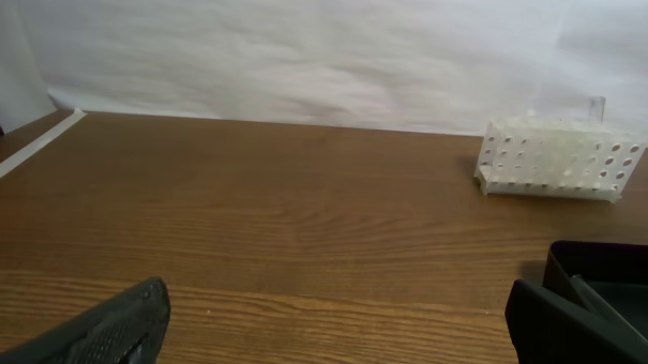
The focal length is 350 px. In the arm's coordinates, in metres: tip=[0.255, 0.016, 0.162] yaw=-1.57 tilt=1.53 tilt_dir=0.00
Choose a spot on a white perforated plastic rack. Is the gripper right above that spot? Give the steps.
White perforated plastic rack: pixel (551, 158)
Spot straight below the gripper: below the image
Gap right in the image ≈ 0.259 m
Gap up in the image ≈ 0.341 m
Image right, in the arm's axes = (cos(yaw), sin(yaw)) = (cos(-1.57), sin(-1.57)) = (0.001, -1.000)
Image up, in the arm's axes = (-sin(yaw), cos(yaw)) = (1.000, 0.001)
Move = gap right × image right + gap up × image up = 0.259 × (0.001, -1.000) + 0.341 × (1.000, 0.001) = (0.341, -0.259) m
Target = tip + move = (0.255, 0.016) + (0.341, -0.259) = (0.596, -0.243) m
Length of the move = √(0.341² + (-0.259)²) = 0.428 m
Lined up (within 0.02 m)? 0.428 ≥ 0.02, so no
